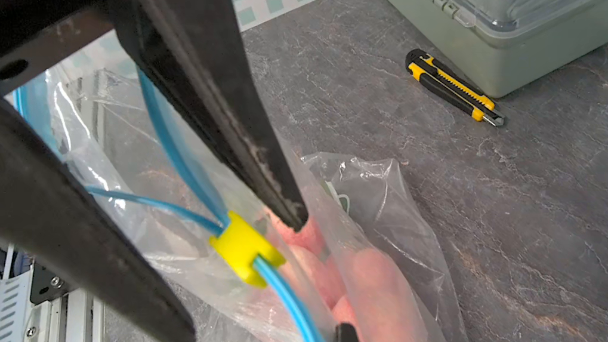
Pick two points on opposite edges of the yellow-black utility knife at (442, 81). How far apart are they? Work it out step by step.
Actual size ~ 15.6 cm
Opposite edges: (406, 56), (503, 124)
Size in the image = sqrt((503 - 406)**2 + (124 - 56)**2) = 118 px
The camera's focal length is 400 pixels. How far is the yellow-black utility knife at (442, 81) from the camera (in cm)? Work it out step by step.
Distance = focal length * actual size / size in the image = 400 * 15.6 / 118 = 52.9 cm
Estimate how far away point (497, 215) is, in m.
0.431
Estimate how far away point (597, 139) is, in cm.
48.1
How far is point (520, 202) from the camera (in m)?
0.439
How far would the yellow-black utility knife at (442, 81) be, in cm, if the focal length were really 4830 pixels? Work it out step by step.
Distance = focal length * actual size / size in the image = 4830 * 15.6 / 118 = 638.5 cm
